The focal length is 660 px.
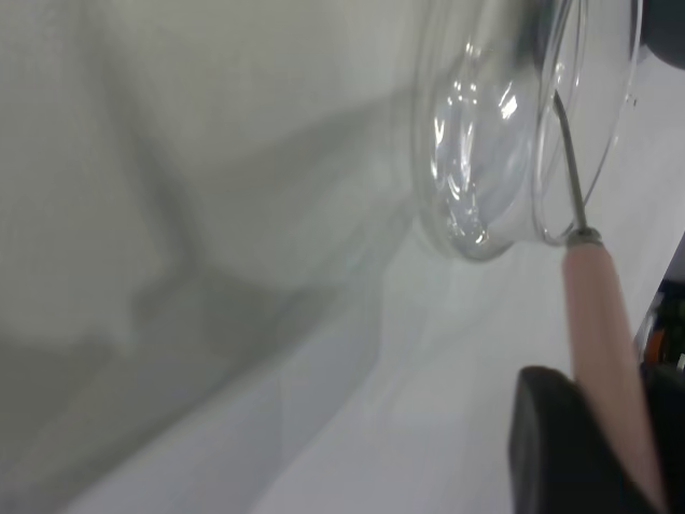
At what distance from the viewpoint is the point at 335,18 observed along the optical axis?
117 mm

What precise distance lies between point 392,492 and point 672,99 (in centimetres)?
34.4

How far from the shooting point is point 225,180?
0.340ft

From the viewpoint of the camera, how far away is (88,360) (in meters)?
0.090

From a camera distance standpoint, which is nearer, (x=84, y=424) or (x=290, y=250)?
(x=84, y=424)

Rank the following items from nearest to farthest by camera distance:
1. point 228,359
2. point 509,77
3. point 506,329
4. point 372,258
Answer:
1. point 228,359
2. point 372,258
3. point 509,77
4. point 506,329

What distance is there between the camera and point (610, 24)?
0.256 metres

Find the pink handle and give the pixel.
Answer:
(604, 322)

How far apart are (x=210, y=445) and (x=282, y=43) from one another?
6.9cm

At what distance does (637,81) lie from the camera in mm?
319

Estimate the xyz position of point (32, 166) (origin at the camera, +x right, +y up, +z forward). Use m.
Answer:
(-0.035, 0.010, 0.077)

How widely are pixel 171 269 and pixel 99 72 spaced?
0.030 m

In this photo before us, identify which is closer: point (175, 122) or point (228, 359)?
point (175, 122)

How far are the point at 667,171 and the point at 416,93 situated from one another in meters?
0.412

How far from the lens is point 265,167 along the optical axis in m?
0.111

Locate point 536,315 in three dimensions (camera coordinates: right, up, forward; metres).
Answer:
(0.083, -0.025, 0.281)

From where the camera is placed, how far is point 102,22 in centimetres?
8.0

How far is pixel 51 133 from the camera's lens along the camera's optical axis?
0.078 meters
